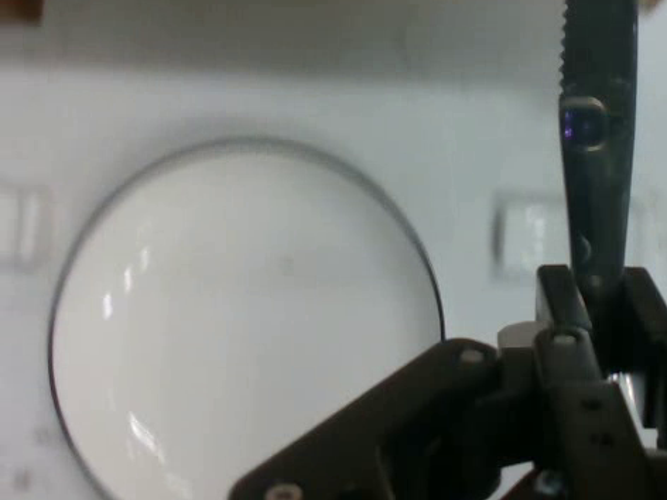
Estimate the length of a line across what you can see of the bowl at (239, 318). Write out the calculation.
Physical size ≈ 18.1 cm
Edge pixels: (69, 443), (374, 184)
Size in pixels = √((374 - 69)² + (443 - 184)²) = 400 px
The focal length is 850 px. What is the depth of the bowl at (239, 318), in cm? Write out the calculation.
Depth = focal length × physical size / size in pixels = 850 × 18.1 / 400 = 38.5 cm
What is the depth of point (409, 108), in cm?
43.1
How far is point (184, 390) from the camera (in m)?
0.412
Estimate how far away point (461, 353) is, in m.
0.137
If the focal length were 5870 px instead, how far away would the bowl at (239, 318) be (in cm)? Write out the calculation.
Depth = focal length × physical size / size in pixels = 5870 × 18.1 / 400 = 265.6 cm
